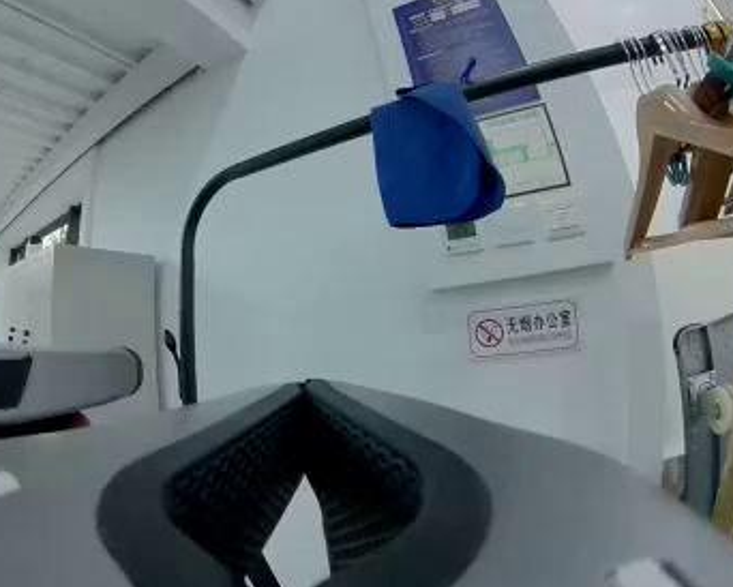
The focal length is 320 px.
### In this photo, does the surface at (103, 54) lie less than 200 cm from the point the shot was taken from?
Yes

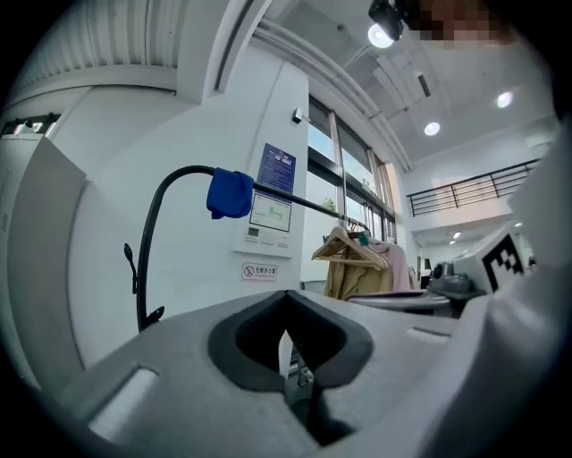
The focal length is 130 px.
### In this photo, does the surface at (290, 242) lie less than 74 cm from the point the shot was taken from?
No

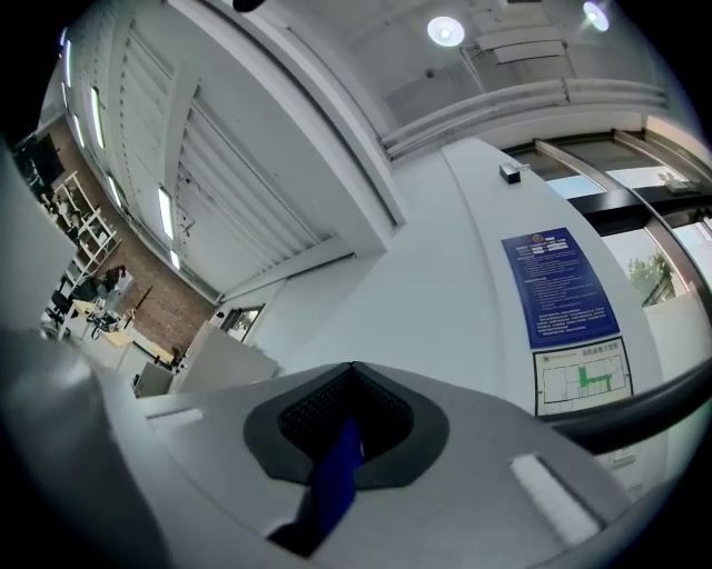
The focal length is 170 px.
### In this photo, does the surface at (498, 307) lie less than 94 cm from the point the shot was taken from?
Yes

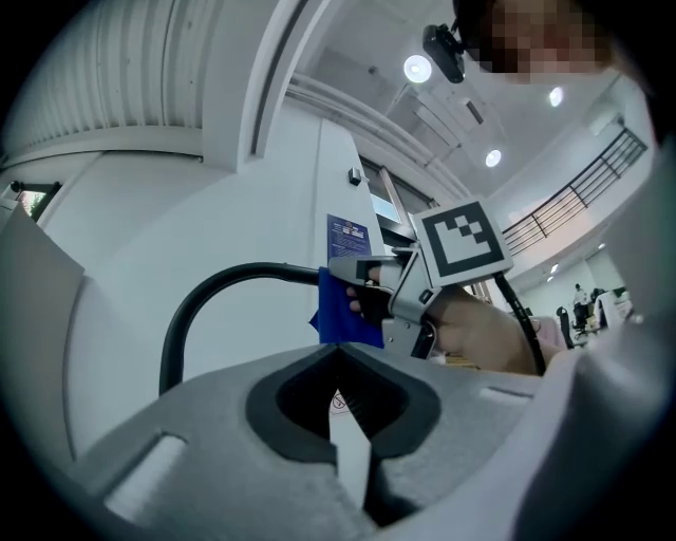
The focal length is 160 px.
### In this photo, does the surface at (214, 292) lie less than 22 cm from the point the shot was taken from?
Yes

